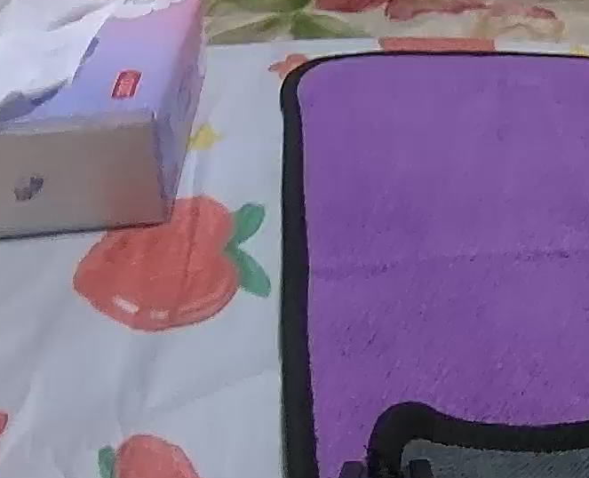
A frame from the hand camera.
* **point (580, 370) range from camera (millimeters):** 200
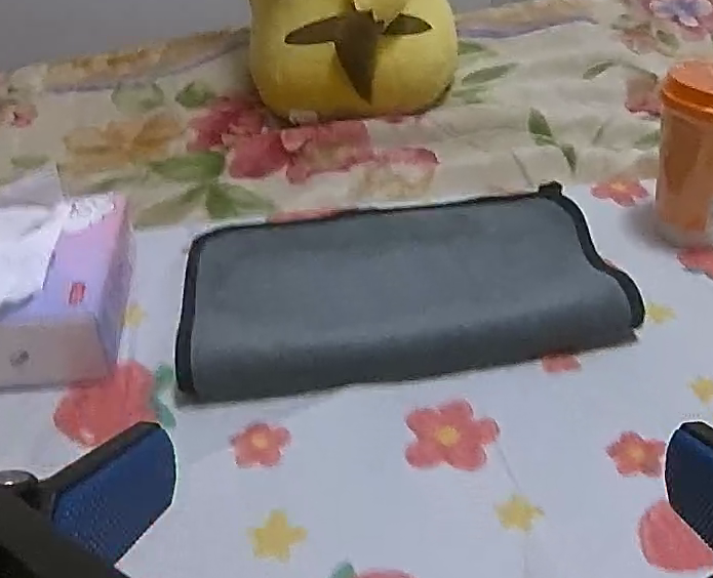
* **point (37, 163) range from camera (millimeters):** 780
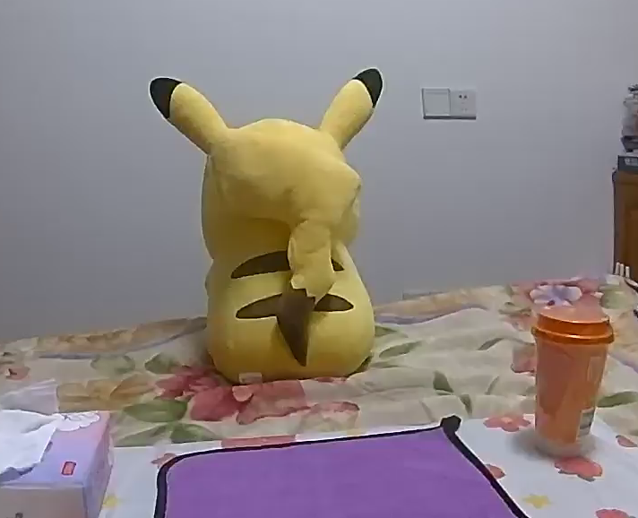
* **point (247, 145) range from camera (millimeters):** 840
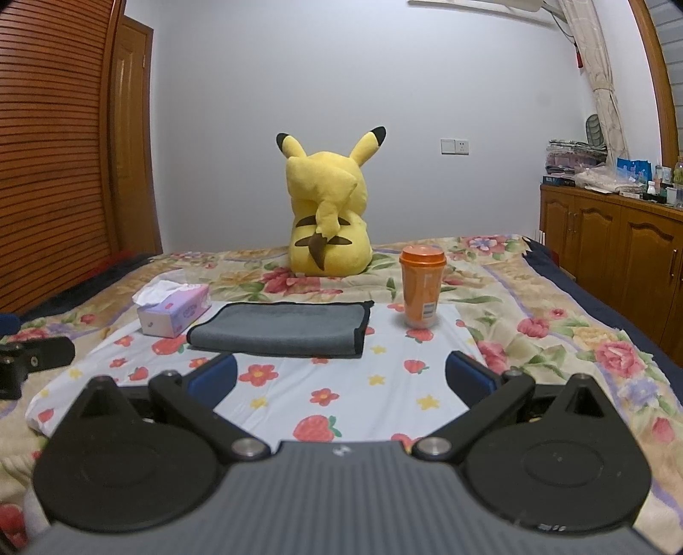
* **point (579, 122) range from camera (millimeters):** 1440
